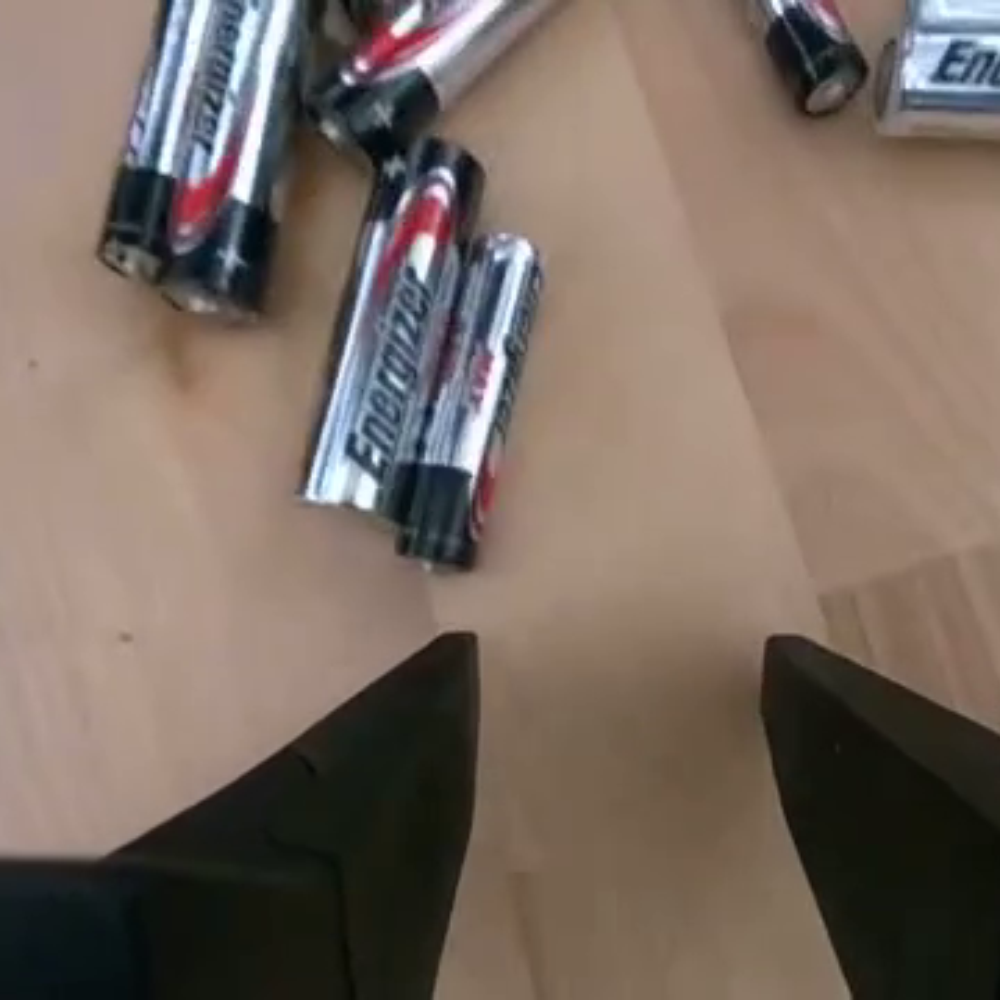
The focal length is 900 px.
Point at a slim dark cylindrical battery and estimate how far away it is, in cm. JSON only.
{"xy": [251, 79], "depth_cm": 11.8}
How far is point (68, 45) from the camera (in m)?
0.13
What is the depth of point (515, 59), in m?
0.12
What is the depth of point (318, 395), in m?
0.12
